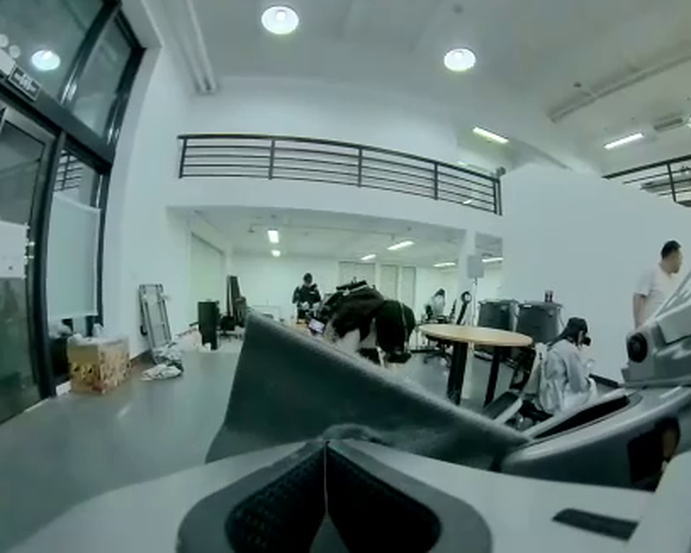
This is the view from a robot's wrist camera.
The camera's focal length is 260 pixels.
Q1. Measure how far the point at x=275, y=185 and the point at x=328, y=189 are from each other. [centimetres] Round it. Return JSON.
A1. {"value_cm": 88}

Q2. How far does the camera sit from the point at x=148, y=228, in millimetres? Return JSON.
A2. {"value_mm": 3041}

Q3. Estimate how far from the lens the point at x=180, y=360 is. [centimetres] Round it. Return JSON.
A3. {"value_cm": 286}

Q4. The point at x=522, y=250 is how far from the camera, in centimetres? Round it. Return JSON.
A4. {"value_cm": 451}

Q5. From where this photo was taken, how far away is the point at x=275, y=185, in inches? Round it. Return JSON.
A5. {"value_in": 161}

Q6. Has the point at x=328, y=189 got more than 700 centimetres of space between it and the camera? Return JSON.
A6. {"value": false}

